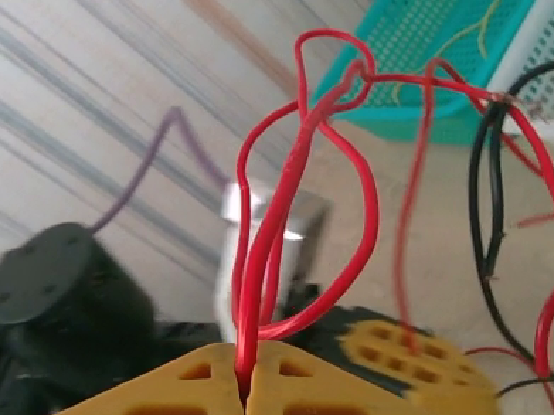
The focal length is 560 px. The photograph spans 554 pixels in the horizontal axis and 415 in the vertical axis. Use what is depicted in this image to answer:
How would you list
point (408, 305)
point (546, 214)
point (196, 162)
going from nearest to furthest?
point (546, 214), point (408, 305), point (196, 162)

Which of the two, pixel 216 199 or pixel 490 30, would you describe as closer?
pixel 490 30

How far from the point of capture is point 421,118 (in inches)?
21.41

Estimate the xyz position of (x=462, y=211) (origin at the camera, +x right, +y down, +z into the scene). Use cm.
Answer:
(18.4, 0.3, 56.6)

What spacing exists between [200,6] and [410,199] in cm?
42.2

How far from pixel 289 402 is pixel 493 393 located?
0.622 feet

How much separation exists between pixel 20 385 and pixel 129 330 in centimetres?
9.1

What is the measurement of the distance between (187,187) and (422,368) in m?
0.624

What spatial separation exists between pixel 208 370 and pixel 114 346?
0.188 metres

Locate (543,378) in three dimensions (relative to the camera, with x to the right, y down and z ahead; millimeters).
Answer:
(190, 122, 418)

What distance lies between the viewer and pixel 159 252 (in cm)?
81.6

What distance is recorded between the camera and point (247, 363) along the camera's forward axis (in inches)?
3.33

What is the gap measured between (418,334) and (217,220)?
61.6 centimetres

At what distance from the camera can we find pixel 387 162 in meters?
0.702

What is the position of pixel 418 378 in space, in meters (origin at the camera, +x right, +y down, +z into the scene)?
(0.059, 0.071, 0.241)

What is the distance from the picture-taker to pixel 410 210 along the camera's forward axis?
626 millimetres

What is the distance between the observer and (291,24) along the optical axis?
87.5 cm

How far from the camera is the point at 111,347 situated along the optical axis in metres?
0.255

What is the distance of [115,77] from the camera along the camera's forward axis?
0.749 meters

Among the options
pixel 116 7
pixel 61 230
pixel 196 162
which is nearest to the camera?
pixel 61 230

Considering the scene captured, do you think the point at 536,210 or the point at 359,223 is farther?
the point at 359,223

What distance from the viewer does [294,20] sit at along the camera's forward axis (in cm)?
87.7
